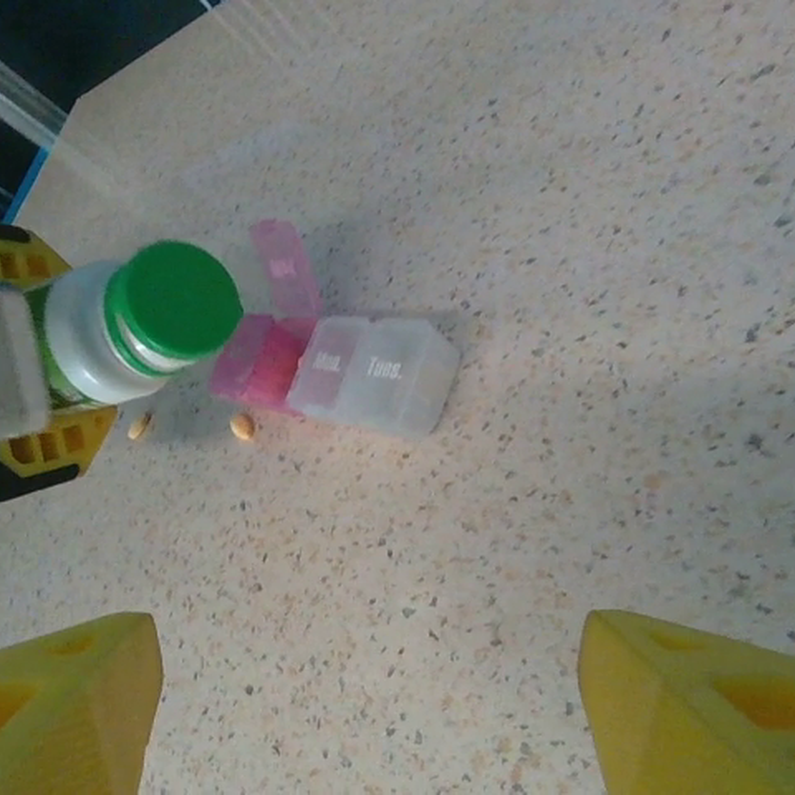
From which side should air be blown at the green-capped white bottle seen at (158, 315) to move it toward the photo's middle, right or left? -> left
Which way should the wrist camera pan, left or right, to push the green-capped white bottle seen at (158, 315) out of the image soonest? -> right
